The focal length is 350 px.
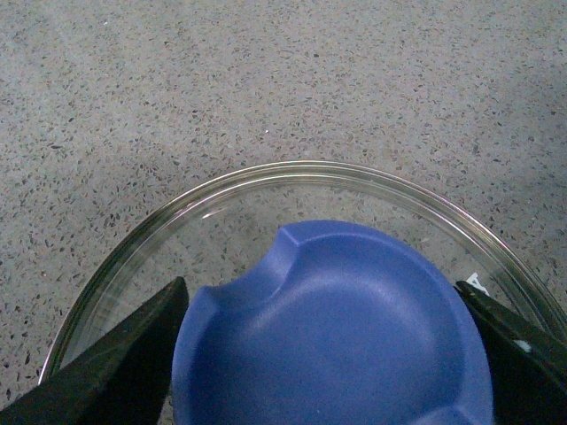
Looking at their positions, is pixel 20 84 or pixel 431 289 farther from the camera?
pixel 20 84

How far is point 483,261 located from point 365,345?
2.93 inches

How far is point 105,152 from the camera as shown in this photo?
0.168 m

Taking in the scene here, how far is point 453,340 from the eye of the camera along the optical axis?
0.234ft

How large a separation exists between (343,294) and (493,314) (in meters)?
0.035

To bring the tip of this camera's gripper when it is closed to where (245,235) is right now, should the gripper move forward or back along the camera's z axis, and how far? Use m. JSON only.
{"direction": "forward", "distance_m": 0.037}

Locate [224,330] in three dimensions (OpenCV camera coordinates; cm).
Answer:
(-1.2, 2.4, 7.4)

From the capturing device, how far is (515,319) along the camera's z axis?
80mm

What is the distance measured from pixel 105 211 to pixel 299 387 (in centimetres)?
11.5

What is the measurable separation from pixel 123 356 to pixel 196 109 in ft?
0.472

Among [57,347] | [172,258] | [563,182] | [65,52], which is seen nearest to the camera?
[57,347]

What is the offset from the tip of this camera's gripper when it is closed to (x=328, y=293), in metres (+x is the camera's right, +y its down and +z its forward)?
(0.002, -0.004, -0.020)

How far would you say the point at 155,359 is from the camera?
8.1 centimetres

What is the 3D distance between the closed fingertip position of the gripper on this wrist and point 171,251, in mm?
60

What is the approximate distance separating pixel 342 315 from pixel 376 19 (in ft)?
0.736

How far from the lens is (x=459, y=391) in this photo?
0.215 ft

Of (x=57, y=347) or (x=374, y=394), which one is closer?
(x=374, y=394)

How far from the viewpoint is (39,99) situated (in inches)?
7.51

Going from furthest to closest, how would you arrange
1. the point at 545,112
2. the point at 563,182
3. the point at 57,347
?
the point at 545,112
the point at 563,182
the point at 57,347

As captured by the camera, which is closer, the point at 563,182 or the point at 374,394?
the point at 374,394

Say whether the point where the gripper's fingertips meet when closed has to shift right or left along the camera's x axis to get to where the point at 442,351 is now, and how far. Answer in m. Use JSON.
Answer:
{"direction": "right", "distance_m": 0.024}

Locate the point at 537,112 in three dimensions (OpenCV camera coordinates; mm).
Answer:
(134, -56, 184)

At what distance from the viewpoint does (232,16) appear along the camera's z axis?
9.36 inches

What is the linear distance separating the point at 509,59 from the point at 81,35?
26.8 cm

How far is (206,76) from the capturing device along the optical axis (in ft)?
0.655

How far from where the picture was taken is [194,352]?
0.068 meters

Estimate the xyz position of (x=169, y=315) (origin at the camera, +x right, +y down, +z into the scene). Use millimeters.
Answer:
(-28, 24, 88)
